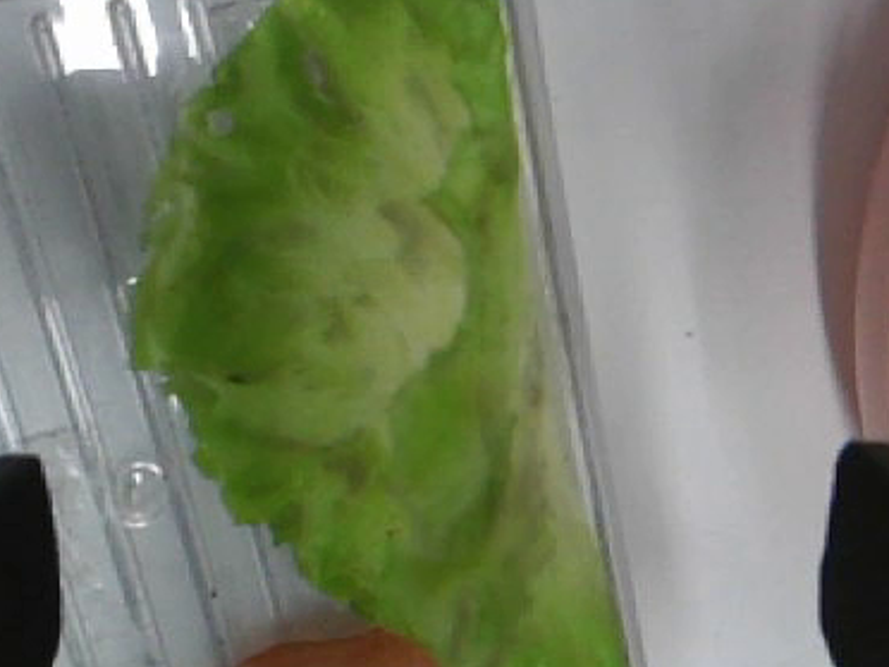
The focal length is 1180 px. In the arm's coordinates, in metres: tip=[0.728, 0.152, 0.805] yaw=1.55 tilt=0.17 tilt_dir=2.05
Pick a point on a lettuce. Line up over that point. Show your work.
Lettuce: at (338, 321)
Going straight down, the gripper lands at: (374, 327)
Gap right in the picture ≈ -0.006 m
Gap up in the picture ≈ 0.001 m
Picture right, in the arm's axes = (cos(yaw), sin(yaw)) = (cos(1.55), sin(1.55)) = (0.021, 1.000)
Picture up, in the arm's axes = (-sin(yaw), cos(yaw)) = (-1.000, 0.021)
Move = gap right · picture right + gap up · picture up = -0.006 · (0.021, 1.000) + 0.001 · (-1.000, 0.021) = (-0.001, -0.006) m
Target = tip + move = (0.728, 0.152) + (-0.001, -0.006) = (0.727, 0.146) m
Distance to move = √((-0.001)² + (-0.006)²) = 0.006 m
Lined up to begin with (within 0.02 m)? 0.006 < 0.02, so yes
